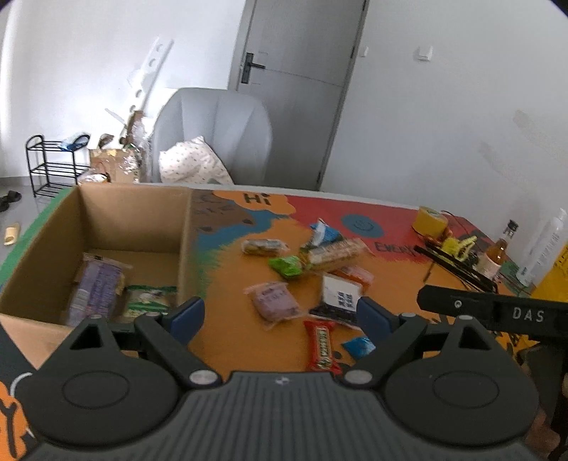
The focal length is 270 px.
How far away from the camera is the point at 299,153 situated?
2.021 meters

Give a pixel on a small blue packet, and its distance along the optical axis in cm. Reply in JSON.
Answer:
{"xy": [359, 346], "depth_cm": 26.5}

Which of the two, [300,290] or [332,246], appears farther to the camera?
[332,246]

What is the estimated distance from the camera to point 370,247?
463 mm

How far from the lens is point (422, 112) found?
3.396 ft

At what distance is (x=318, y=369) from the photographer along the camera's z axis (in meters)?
0.234

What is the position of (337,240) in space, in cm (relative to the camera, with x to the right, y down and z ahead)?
(8.6, 0.4, 40.1)

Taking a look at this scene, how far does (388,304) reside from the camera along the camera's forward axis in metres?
0.345

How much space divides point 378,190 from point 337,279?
4.042 ft

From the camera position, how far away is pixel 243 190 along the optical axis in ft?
1.785

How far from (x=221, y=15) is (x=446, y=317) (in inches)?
78.94

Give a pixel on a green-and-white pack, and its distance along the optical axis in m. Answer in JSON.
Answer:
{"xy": [147, 300], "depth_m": 0.228}

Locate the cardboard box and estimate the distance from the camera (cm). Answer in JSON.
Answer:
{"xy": [135, 212], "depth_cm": 28.8}

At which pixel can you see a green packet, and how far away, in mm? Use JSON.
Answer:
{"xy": [285, 266], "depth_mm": 340}

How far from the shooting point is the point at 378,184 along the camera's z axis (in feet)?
4.663

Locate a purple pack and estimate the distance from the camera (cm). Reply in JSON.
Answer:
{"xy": [95, 287], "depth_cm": 21.5}

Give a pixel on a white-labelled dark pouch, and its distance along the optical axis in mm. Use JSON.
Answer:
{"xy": [338, 300], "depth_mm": 294}

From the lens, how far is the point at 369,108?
1.482 meters

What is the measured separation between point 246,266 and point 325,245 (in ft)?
0.388

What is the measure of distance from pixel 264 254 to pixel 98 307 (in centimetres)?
23.6

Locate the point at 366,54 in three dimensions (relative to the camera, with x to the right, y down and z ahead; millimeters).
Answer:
(596, -1293, 1468)

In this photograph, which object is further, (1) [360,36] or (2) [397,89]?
(1) [360,36]

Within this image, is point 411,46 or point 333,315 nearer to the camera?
point 333,315
